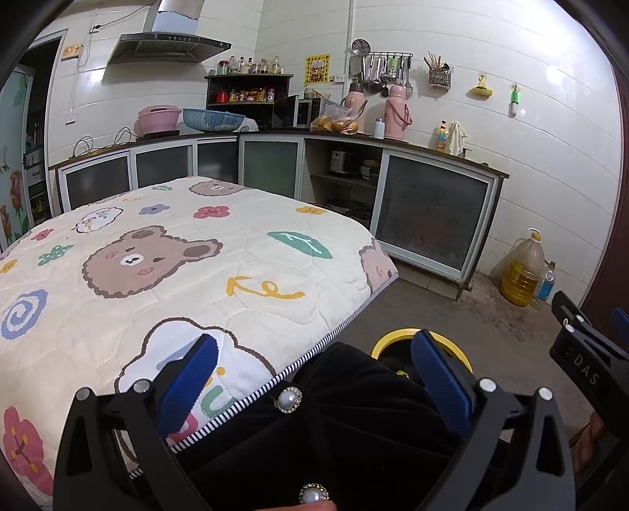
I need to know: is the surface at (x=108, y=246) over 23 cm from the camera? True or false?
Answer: true
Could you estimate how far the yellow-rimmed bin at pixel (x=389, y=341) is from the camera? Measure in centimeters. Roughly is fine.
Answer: The depth is 57 cm.
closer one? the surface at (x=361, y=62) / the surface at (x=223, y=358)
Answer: The surface at (x=223, y=358) is closest.
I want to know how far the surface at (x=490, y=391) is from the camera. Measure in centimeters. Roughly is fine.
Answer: 6 cm from the camera.
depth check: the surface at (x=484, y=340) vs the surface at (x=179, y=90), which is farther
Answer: The surface at (x=179, y=90) sits farther back.
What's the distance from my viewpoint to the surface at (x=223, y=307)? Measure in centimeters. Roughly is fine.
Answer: Close to 22 cm.
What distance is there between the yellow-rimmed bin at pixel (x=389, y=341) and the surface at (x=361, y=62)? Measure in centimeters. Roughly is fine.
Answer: ~197 cm
